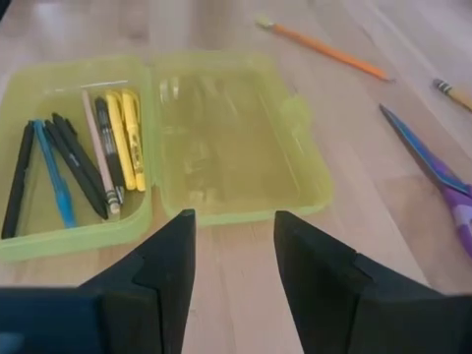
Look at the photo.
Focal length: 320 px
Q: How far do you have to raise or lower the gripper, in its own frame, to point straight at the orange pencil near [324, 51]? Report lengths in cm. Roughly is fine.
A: up: 6 cm
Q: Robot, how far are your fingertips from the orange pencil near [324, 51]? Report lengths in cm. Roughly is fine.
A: ~36 cm
